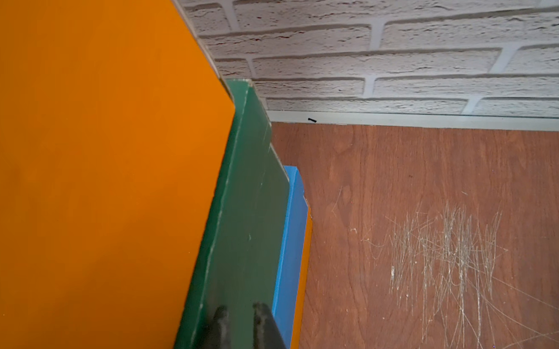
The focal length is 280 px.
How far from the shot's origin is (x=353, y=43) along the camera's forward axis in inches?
14.07

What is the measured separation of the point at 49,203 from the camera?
0.045 metres

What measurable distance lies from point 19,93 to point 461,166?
1.560 ft

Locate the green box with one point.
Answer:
(248,197)

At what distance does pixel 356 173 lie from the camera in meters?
0.444

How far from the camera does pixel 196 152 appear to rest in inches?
3.31

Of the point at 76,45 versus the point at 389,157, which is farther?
the point at 389,157

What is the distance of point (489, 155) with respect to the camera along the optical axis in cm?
41.9

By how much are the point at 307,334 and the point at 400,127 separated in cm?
30.7

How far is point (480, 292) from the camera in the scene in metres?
0.376

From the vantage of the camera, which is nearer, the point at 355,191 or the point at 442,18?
the point at 442,18

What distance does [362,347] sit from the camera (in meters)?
0.380

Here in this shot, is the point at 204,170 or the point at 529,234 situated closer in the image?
the point at 204,170

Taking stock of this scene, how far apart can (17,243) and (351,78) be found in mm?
427

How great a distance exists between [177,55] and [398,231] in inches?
15.73

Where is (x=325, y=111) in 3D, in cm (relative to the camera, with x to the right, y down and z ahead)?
(7.3, -10.1, 48.9)

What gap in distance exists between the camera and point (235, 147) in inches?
3.96

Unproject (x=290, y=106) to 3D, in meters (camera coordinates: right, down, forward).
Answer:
(0.015, -0.112, 0.495)
